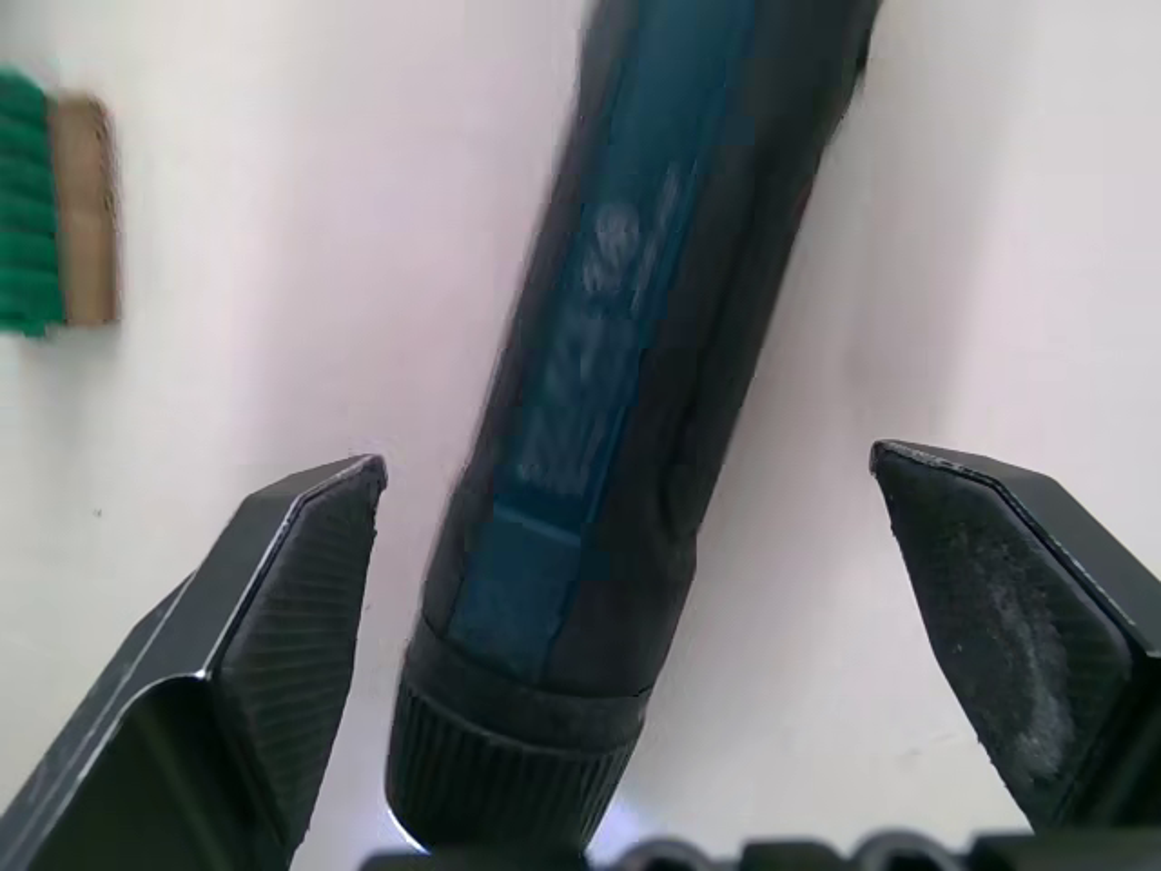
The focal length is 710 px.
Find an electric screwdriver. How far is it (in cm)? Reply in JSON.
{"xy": [712, 100], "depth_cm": 8.5}
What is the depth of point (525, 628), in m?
0.090
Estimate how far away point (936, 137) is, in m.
0.104
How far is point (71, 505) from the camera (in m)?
0.144
